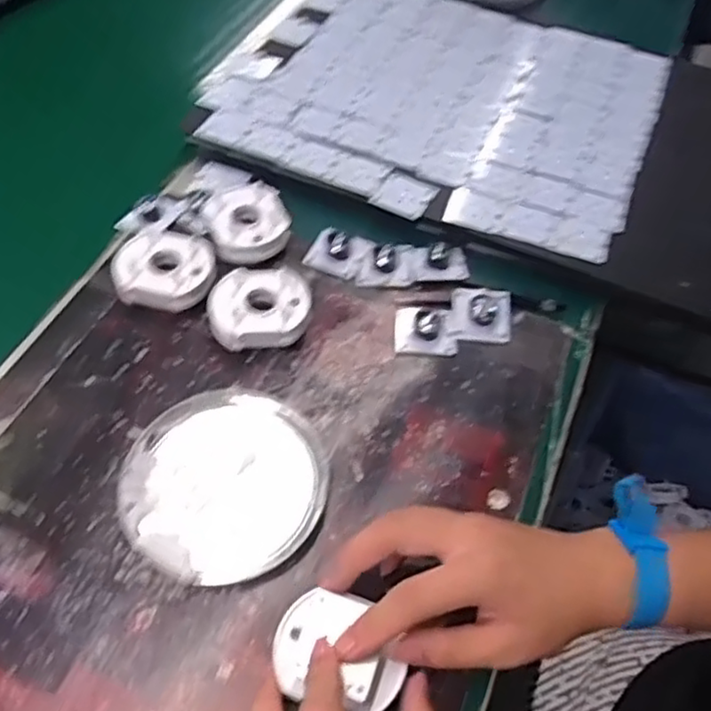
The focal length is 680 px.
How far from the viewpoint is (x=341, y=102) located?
0.649m

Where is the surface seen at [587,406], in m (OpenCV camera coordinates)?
(0.378, 0.083, 1.105)

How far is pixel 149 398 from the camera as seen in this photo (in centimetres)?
48.2

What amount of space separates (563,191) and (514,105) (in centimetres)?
12.3

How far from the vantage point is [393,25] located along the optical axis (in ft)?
2.429

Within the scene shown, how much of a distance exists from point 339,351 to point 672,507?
0.909 m

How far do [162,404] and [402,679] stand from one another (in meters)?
0.244

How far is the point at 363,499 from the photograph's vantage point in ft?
1.465

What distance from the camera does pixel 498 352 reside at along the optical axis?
0.520m

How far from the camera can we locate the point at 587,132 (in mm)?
648

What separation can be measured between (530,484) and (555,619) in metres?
0.110

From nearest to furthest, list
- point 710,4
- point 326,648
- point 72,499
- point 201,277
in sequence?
1. point 326,648
2. point 72,499
3. point 201,277
4. point 710,4

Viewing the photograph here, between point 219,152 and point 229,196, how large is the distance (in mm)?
83

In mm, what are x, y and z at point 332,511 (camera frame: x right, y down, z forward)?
(-15, 101, 440)

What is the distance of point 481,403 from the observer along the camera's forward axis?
491 mm

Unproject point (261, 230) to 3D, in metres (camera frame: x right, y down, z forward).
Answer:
(-0.075, -0.100, 0.546)

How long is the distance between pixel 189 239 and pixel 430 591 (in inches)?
12.69

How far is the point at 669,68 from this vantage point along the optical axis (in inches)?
28.17

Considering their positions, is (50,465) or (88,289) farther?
(88,289)

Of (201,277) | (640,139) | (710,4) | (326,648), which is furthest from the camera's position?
(710,4)

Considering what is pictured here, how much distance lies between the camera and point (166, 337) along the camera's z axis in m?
0.515

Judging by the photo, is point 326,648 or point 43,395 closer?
point 326,648

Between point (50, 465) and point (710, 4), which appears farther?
point (710, 4)
